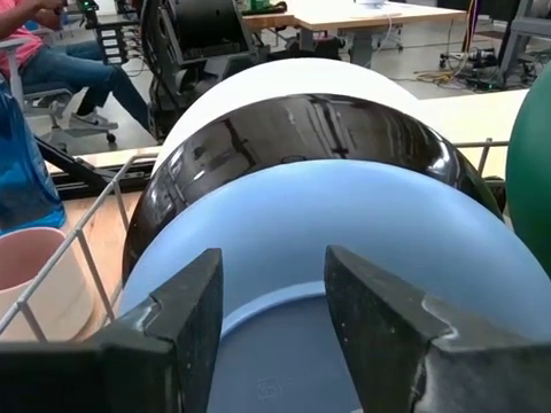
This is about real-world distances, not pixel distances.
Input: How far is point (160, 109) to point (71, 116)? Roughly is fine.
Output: 2650 mm
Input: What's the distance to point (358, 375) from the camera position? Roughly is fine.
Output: 87 mm
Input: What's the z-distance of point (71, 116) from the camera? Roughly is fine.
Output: 2727 mm
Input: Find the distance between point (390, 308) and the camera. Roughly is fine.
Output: 72 mm
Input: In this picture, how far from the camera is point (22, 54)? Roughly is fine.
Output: 2175 mm
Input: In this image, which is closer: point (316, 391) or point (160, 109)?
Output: Point (316, 391)
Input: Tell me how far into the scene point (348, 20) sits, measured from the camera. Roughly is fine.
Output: 1958 mm
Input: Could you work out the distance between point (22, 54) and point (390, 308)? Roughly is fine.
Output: 2814 mm
